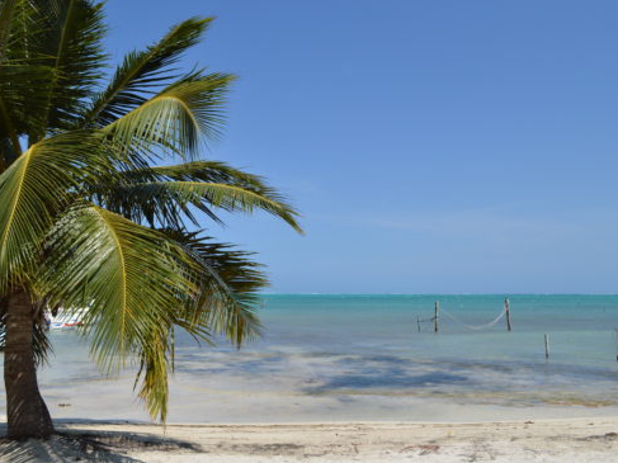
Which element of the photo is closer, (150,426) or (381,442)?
(381,442)

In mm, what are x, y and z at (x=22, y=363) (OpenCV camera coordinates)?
(-3351, 1542, 7103)

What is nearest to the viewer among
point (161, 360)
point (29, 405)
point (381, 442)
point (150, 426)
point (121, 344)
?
point (121, 344)

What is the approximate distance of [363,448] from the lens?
846 cm

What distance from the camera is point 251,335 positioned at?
7.71 metres

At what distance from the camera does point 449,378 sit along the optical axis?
20.0 metres

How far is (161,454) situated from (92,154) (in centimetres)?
384

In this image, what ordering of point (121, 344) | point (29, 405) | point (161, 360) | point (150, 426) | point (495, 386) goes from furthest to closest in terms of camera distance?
point (495, 386)
point (150, 426)
point (29, 405)
point (161, 360)
point (121, 344)

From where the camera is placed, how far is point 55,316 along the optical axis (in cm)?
732

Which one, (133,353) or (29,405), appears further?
(29,405)

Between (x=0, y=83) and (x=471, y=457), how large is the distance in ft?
22.7

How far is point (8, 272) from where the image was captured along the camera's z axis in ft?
17.2

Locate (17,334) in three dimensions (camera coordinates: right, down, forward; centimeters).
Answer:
(-339, 119, 705)

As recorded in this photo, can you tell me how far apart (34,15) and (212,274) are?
11.8 feet

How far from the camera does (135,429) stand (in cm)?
1037

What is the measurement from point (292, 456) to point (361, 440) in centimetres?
182

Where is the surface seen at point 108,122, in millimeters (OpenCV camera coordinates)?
(-2578, -1403, 7816)

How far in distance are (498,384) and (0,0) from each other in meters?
16.8

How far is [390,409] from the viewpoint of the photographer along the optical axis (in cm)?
1471

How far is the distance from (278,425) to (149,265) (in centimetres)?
715

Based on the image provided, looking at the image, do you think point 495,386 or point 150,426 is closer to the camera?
point 150,426

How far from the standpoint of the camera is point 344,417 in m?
13.5

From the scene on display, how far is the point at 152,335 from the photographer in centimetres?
540
